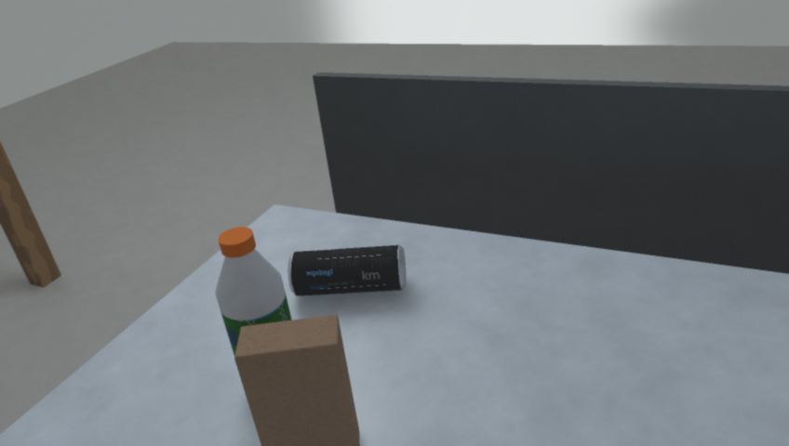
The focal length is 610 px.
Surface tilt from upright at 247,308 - 2 degrees
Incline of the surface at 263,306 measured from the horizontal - 90 degrees
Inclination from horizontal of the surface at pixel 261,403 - 90 degrees
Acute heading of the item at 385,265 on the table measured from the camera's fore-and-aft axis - 84 degrees
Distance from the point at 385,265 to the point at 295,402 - 24.5 cm
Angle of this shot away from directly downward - 60 degrees
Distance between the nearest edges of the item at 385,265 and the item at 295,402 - 18.9 cm
